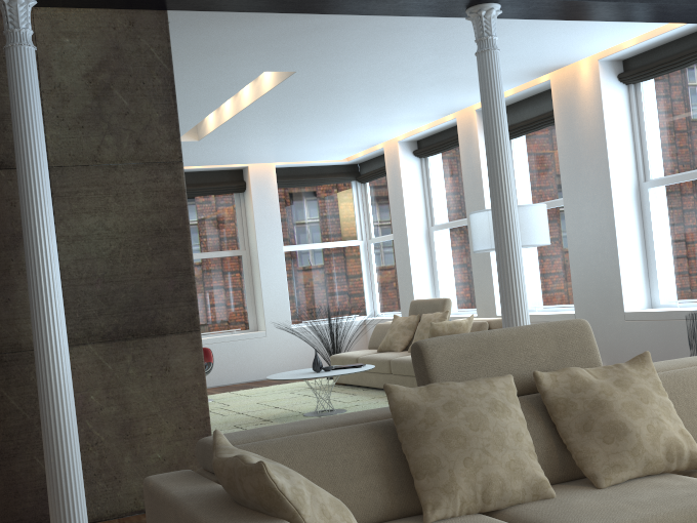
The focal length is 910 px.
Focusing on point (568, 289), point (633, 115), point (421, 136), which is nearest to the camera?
point (633, 115)

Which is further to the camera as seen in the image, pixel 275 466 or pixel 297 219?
pixel 297 219

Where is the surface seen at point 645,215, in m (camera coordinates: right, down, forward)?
(2.75, -0.42, 8.56)

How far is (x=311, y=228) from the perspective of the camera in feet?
44.2

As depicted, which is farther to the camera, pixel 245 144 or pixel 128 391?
pixel 245 144

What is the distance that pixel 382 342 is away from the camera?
10405 millimetres

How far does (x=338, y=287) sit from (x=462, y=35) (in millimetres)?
6882

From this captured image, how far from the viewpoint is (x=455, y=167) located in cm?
1149

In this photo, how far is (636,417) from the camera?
10.7 feet

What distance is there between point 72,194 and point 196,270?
7.60 metres

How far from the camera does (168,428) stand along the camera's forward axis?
521cm

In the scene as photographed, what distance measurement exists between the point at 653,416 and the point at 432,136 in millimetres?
8762

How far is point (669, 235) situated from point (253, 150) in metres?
5.24

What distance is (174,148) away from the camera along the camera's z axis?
17.5 ft

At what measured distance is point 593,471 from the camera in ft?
10.3

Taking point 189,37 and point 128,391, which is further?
point 189,37

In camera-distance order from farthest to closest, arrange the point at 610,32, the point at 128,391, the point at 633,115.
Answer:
the point at 633,115 > the point at 610,32 > the point at 128,391

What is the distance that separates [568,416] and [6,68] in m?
3.56

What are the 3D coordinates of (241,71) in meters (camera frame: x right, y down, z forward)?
(-0.87, -1.54, 7.39)

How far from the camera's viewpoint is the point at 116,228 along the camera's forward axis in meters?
5.17

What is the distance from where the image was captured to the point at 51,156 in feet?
16.6

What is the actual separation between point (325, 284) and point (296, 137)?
319 cm

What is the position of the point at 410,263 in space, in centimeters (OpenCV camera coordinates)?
(81, 2, 1196)
